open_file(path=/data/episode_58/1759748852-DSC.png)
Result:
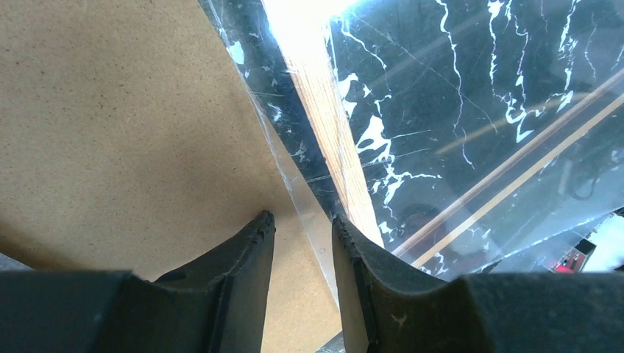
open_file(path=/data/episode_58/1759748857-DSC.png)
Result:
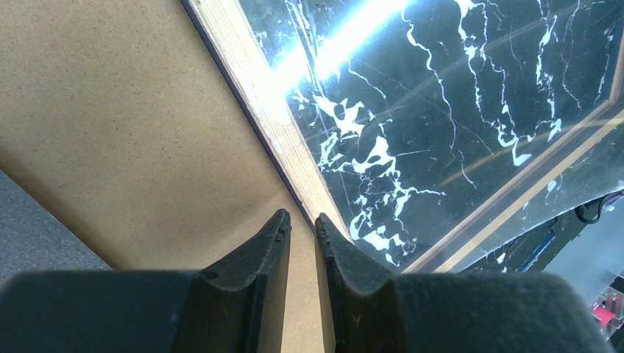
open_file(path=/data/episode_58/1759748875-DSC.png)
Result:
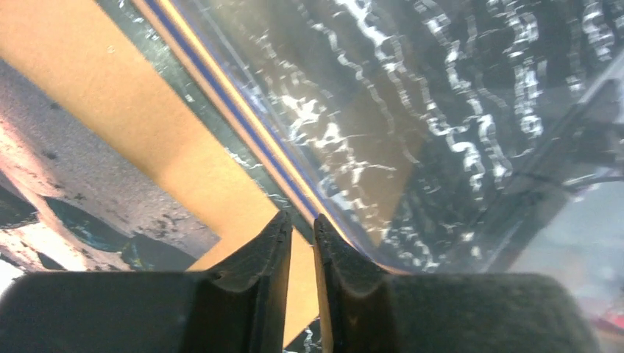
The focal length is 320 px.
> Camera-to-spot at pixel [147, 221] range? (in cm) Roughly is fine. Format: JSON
{"estimate_cm": 25}
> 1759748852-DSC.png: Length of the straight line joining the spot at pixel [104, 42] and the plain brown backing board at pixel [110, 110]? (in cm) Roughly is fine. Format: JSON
{"estimate_cm": 2}
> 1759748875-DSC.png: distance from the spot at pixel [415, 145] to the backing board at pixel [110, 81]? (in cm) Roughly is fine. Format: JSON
{"estimate_cm": 29}
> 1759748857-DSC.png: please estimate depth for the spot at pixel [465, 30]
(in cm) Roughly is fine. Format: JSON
{"estimate_cm": 19}
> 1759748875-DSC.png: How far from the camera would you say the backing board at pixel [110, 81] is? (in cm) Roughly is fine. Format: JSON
{"estimate_cm": 22}
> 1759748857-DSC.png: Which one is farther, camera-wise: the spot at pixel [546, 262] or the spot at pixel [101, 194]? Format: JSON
{"estimate": "spot at pixel [546, 262]"}
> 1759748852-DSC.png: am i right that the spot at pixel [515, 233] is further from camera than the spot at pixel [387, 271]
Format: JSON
{"estimate": true}
